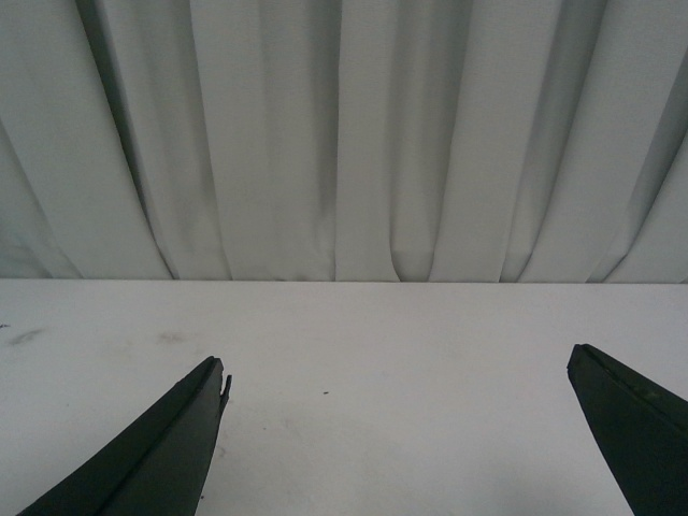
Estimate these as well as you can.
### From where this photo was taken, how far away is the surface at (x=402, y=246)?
571 mm.

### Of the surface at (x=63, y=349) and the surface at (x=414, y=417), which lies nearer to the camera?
The surface at (x=414, y=417).

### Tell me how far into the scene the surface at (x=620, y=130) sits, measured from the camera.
447 mm.

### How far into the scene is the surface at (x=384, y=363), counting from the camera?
469 mm.

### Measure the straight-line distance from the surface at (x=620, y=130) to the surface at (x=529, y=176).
100 mm.

